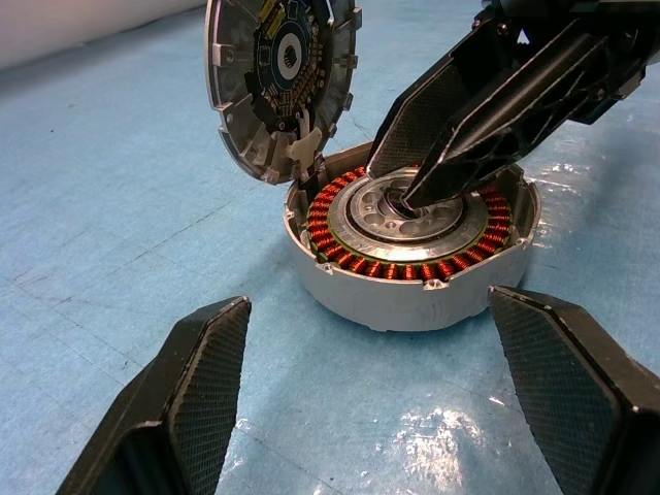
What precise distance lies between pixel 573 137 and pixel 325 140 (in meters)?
0.152

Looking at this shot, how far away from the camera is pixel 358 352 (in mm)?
140

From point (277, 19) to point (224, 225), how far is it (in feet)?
0.333

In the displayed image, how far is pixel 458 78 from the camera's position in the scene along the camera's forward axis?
159 mm

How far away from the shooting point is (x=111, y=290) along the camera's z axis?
0.175 meters

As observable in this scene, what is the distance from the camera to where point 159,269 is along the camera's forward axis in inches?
7.16

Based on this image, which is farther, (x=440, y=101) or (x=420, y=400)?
(x=440, y=101)

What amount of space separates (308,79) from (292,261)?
7.4 centimetres

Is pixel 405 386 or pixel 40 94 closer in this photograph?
pixel 405 386

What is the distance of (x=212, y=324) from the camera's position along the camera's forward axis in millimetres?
83

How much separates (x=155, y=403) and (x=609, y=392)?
0.069 m

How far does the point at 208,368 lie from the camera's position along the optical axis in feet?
0.251

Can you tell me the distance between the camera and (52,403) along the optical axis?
136mm

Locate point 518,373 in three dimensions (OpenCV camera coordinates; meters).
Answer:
(0.043, 0.028, 0.092)

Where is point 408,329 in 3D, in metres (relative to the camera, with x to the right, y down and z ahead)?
(0.026, 0.025, 0.130)

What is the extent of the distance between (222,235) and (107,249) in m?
0.056

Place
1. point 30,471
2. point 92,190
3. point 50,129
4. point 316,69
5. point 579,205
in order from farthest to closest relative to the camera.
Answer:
point 50,129, point 92,190, point 579,205, point 316,69, point 30,471

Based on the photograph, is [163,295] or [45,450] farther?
[163,295]

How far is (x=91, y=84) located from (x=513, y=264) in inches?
16.83

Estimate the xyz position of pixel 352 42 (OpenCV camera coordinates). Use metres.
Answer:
(0.010, -0.087, 0.168)

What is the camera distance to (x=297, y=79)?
152mm

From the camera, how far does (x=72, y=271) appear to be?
0.186m

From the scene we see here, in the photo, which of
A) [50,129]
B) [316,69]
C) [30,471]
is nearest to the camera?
[30,471]
